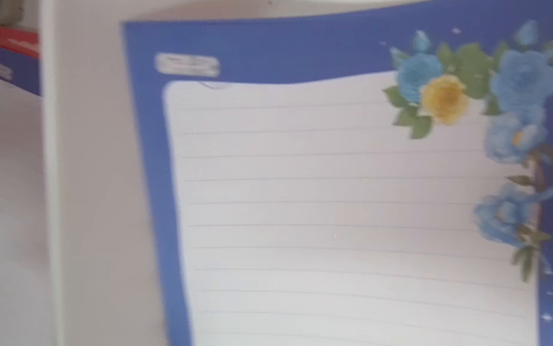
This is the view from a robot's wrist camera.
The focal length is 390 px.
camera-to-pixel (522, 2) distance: 5 inches
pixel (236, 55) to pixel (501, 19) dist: 4 inches
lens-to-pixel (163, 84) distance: 8 inches
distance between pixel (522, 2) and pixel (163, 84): 6 inches
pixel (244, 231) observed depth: 8 inches
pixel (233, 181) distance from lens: 8 inches
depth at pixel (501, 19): 5 inches
